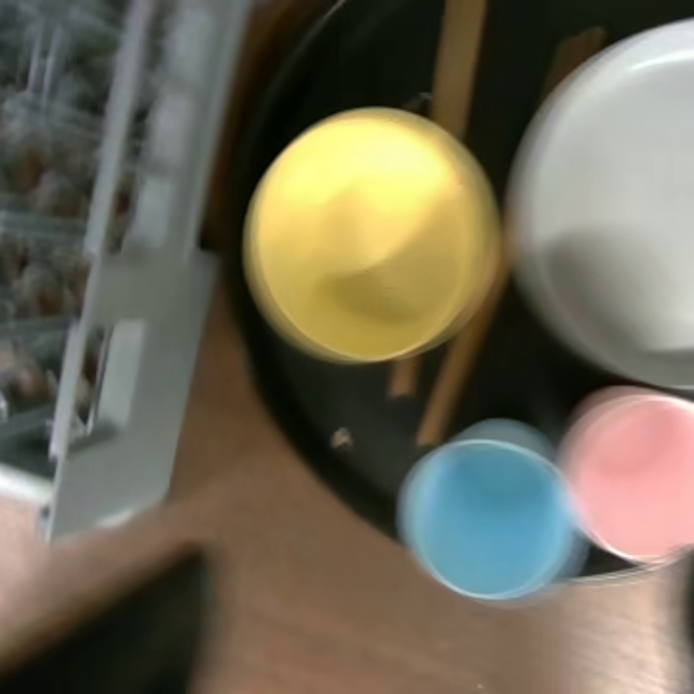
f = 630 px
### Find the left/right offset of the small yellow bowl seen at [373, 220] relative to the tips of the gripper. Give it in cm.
left: 4.1 centimeters

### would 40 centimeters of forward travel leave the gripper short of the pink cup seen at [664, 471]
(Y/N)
N

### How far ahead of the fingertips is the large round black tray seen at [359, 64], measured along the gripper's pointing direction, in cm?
about 31.1 centimeters

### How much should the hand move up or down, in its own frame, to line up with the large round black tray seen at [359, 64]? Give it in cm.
up: 6.9 centimeters

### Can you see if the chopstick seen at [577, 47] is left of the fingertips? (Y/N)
N

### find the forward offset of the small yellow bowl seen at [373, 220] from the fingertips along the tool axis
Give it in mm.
about 280 millimeters

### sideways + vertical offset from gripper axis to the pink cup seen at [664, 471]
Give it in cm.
right: 10.7 centimeters; down: 11.0 centimeters

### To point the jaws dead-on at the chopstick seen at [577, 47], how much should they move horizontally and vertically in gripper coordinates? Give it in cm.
right: 7.1 centimeters; up: 7.8 centimeters

